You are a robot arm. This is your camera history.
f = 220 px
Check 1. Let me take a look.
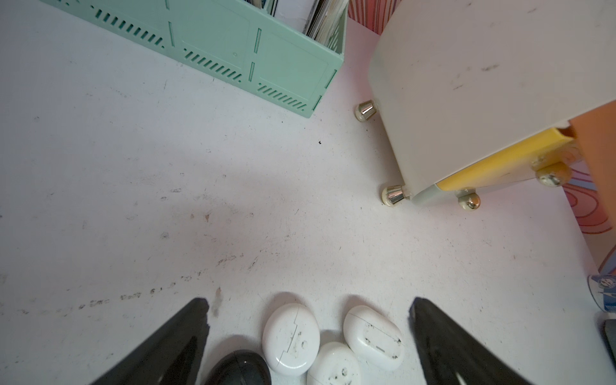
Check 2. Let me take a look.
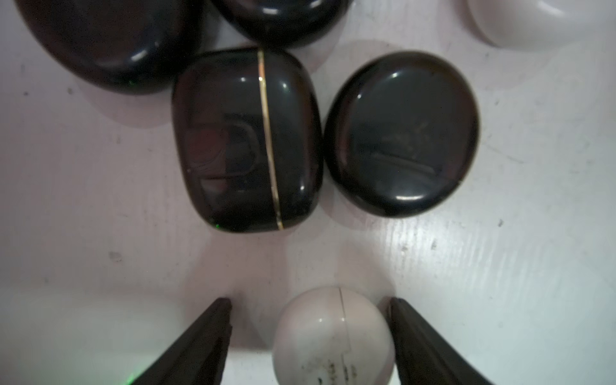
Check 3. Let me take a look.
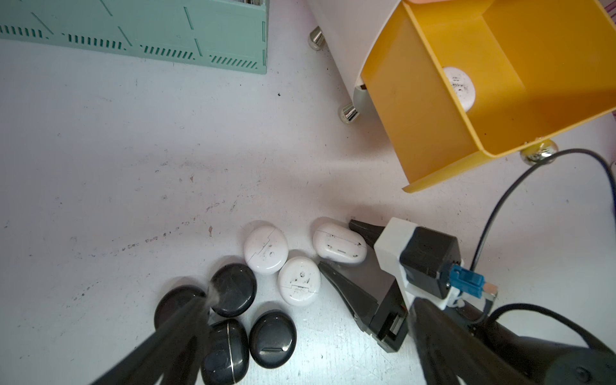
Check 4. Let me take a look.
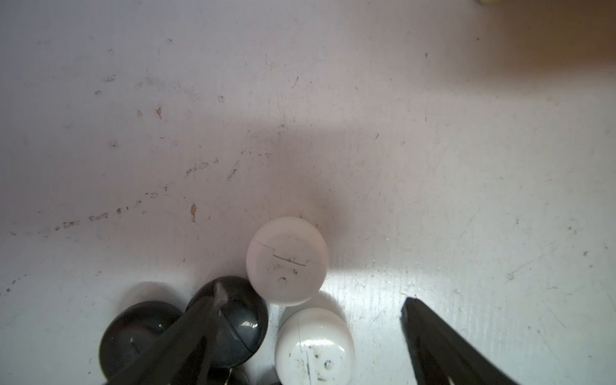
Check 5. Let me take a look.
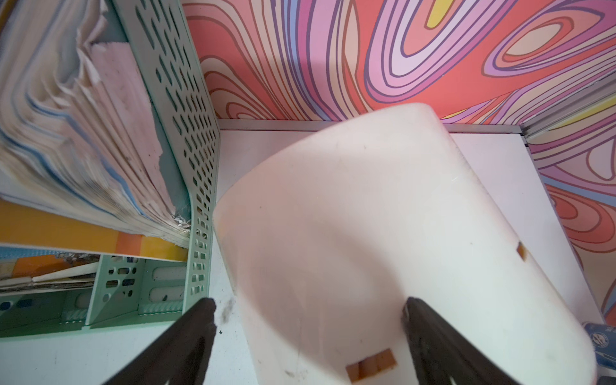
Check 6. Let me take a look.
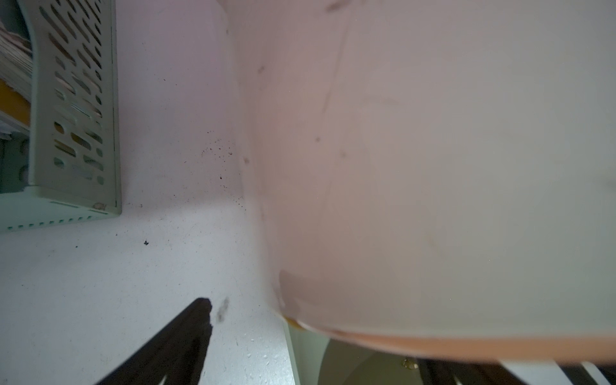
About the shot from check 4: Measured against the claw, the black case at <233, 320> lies left.
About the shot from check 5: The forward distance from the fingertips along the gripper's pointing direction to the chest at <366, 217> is 3 centimetres.
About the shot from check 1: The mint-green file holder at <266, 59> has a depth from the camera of 22 centimetres.
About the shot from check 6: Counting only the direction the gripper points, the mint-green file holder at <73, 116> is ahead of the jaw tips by 11 centimetres.
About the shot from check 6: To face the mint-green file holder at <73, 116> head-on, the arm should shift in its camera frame up.
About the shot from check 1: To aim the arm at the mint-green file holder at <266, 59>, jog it 4 centimetres left and 10 centimetres up.
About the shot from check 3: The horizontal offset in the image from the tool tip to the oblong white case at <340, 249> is 4 centimetres right.
